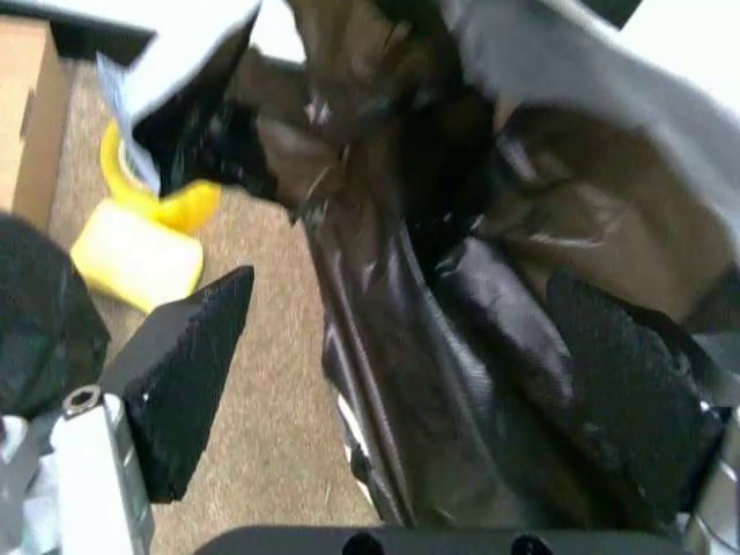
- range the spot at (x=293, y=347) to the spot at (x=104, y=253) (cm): 20.2
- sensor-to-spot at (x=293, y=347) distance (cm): 42.6
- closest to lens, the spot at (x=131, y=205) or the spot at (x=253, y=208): spot at (x=131, y=205)
